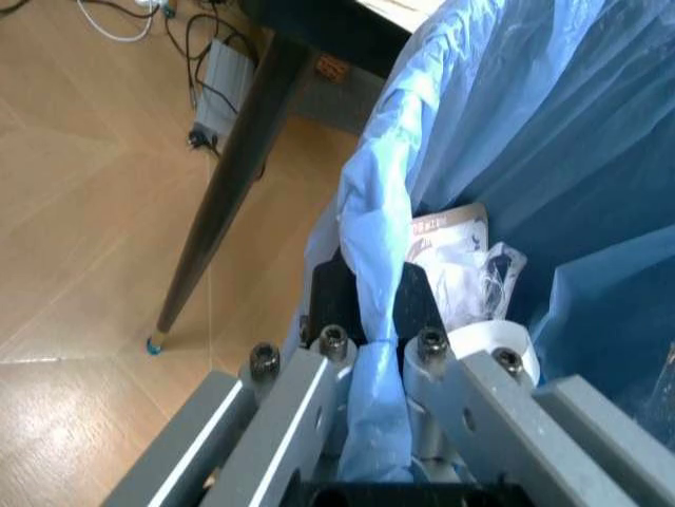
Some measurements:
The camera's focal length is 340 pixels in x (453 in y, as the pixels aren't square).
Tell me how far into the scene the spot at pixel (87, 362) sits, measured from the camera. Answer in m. 0.682 meters
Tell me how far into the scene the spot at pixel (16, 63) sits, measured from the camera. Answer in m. 0.772 meters
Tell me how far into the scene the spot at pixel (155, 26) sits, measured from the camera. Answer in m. 0.980 meters
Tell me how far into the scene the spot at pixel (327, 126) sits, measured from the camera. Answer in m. 1.224 meters
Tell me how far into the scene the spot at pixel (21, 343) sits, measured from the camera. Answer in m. 0.640 meters
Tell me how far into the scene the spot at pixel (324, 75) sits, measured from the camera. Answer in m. 1.117 meters
